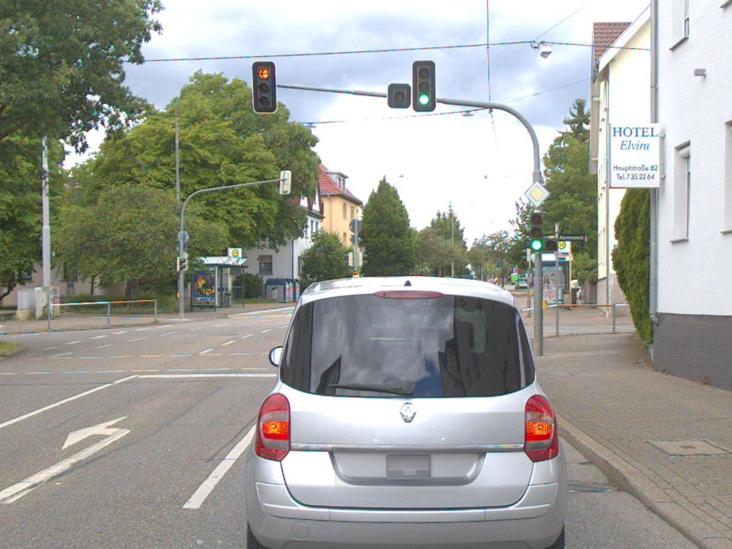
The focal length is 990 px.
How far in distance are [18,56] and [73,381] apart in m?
9.96

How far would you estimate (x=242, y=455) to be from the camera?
30.0ft

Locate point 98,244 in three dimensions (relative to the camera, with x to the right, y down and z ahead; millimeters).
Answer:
(-13338, -1413, 50031)

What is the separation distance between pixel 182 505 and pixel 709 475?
13.1 feet

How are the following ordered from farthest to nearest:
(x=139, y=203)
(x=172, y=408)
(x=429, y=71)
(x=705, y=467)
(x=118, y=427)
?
(x=139, y=203) > (x=429, y=71) > (x=172, y=408) > (x=118, y=427) > (x=705, y=467)

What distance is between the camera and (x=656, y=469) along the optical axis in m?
7.80

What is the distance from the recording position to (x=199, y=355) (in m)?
23.0

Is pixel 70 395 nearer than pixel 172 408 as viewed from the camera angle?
No

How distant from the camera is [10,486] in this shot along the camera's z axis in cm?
789

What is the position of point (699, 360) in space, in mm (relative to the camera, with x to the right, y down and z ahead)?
(4930, 1203, 14381)

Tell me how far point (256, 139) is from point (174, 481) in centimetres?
5732

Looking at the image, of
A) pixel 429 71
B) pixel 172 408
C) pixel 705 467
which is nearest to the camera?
pixel 705 467

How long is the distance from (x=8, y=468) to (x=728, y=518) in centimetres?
592

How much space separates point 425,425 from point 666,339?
12206mm

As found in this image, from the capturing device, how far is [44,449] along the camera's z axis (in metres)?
9.76

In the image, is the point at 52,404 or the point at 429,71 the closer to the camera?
the point at 52,404

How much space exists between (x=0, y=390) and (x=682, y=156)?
442 inches

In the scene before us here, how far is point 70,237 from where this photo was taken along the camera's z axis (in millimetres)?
51317

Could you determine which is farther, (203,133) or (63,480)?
(203,133)

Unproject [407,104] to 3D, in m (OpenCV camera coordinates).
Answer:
(0.89, -3.50, 21.38)

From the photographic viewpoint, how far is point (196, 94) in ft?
234

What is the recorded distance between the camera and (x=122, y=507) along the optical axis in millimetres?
6932

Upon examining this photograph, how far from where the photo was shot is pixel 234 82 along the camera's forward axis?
72227mm
